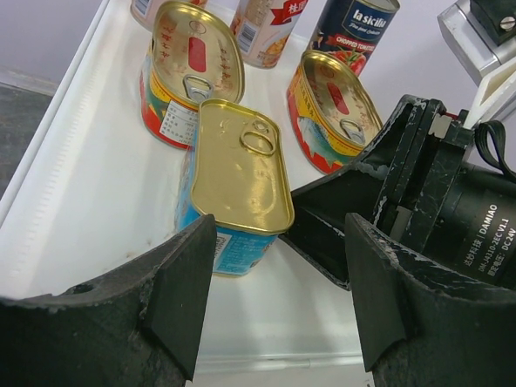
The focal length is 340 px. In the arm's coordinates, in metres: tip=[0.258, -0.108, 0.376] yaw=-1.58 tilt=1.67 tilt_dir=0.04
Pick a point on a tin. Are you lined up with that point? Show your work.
Tin: pixel (359, 10)
Where the gripper would land if lowered vertically: (246, 266)
Gap right in the image: about 0.071 m
Gap up in the image: about 0.265 m
Image right, in the arm's axes = (cos(yaw), sin(yaw)) = (cos(-1.58), sin(-1.58)) = (-0.009, -1.000)
Image up, in the arm's axes = (-sin(yaw), cos(yaw)) = (1.000, -0.009)
Move = gap right * image right + gap up * image up = 0.071 * (-0.009, -1.000) + 0.265 * (1.000, -0.009) = (0.264, -0.073) m
Goal = tip + move = (0.258, -0.108) + (0.264, -0.073) = (0.522, -0.181) m
Length of the move = sqrt(0.264^2 + (-0.073)^2) = 0.274 m
Lined up (within 0.02 m)? 0.274 >= 0.02, so no
